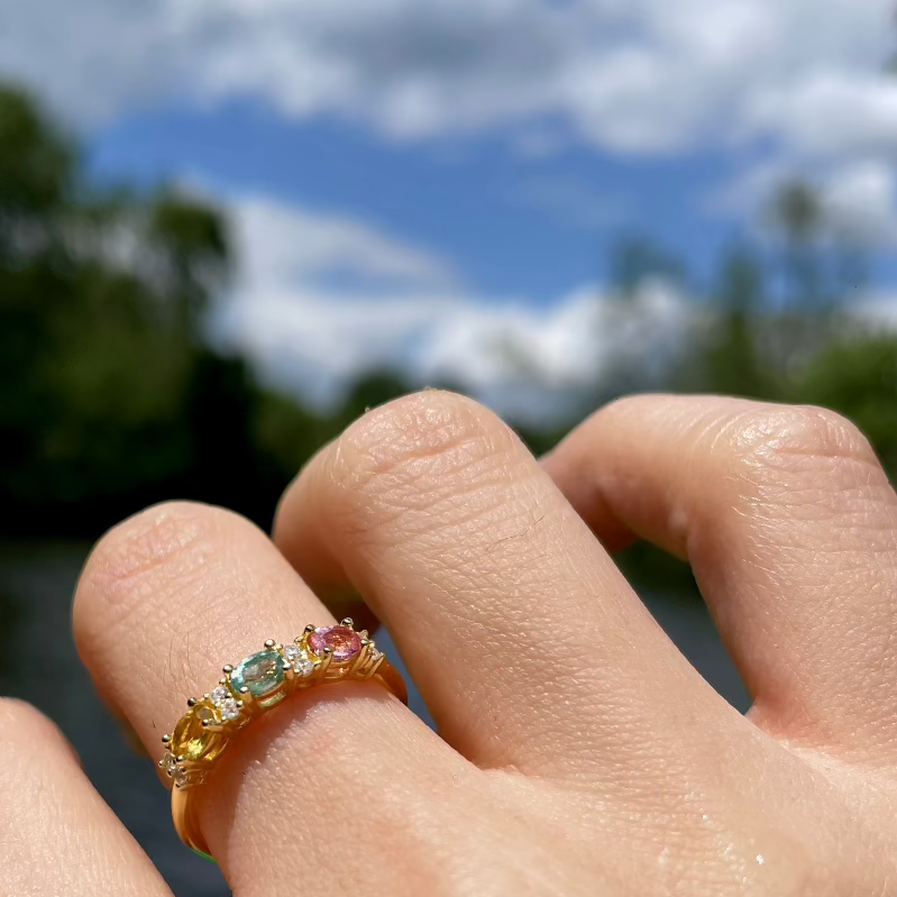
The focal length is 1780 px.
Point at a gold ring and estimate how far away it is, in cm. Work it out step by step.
Position in the image: (259, 699)
Opposite edges: (165, 777), (367, 632)
Size in pixels = sqrt((367 - 165)**2 + (777 - 632)**2) = 249 px
Physical size ~ 1.8 cm
Depth = focal length * physical size / size in pixels = 1780 * 1.8 / 249 = 12.9 cm
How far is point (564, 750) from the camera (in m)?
0.123
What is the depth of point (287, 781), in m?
0.126
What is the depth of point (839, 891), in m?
0.119
